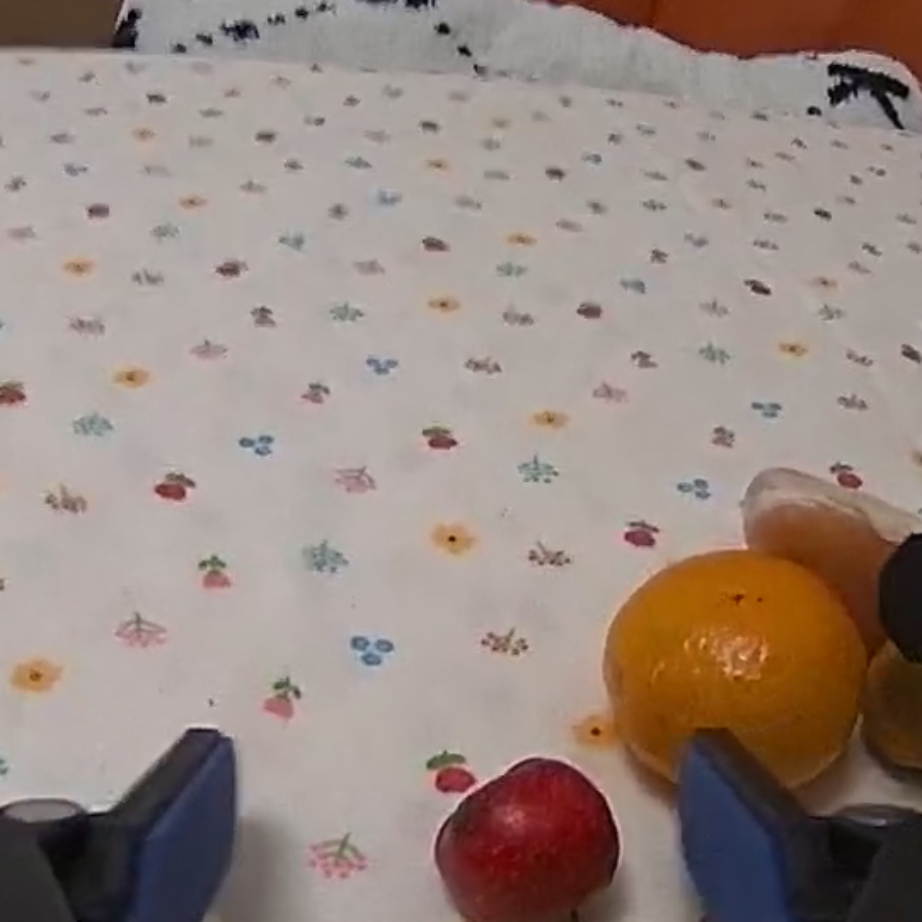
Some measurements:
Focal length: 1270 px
1. With col = 1 - int(2 * x / width), which index would the orange fruit @ 737,643 get, column 0 or column 1?
column 0
2. If things can only be pushed leftward in the camera's view, which of the small red fruit @ 529,844 or the orange fruit @ 737,643 should be pushed to widen the gap between them?
the small red fruit
3. Counting pixel rows from the top of the image, which of the small red fruit @ 529,844 or the orange fruit @ 737,643 has the lower row index?
the orange fruit
